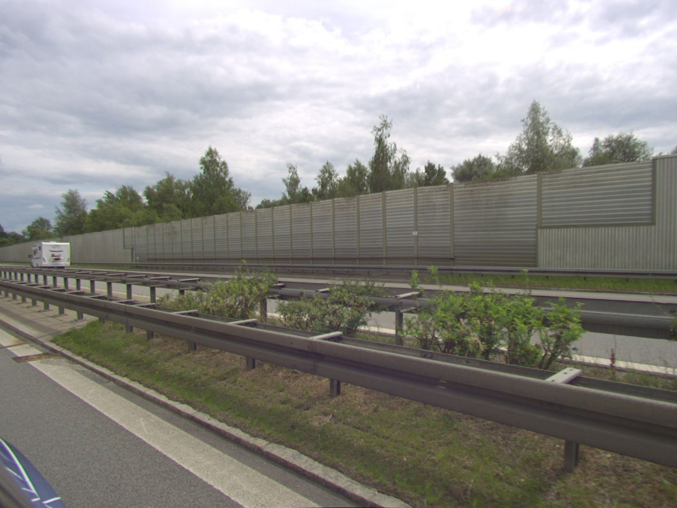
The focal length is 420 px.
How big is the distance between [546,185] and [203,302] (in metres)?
14.1

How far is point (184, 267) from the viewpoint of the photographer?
36136 millimetres

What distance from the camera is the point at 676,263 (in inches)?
566

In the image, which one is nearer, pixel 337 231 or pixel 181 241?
pixel 337 231

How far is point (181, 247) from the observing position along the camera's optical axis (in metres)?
39.3

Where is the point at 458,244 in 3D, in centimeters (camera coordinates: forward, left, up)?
(1981, -568, 41)

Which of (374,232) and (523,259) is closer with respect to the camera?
(523,259)

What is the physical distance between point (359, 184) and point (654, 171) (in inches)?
1173

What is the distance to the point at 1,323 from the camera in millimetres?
9778

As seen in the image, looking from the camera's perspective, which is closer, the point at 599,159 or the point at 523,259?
the point at 523,259

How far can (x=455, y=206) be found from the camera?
19833mm

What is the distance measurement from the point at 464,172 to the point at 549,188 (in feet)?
192

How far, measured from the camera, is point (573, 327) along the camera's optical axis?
3.26 m

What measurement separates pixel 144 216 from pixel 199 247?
73.3ft

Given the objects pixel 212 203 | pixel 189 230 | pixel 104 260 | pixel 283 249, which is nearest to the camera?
pixel 283 249

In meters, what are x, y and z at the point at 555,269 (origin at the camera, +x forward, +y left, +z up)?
(16.93, -8.86, -0.62)

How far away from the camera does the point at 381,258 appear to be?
901 inches

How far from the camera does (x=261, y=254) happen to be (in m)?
30.6

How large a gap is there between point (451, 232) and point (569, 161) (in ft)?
62.8

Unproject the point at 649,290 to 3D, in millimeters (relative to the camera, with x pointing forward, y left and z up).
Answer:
(13251, -10017, -1139)

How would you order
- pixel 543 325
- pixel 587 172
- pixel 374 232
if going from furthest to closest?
pixel 374 232 > pixel 587 172 > pixel 543 325

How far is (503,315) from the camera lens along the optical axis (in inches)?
145

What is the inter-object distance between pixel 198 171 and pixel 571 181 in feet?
142
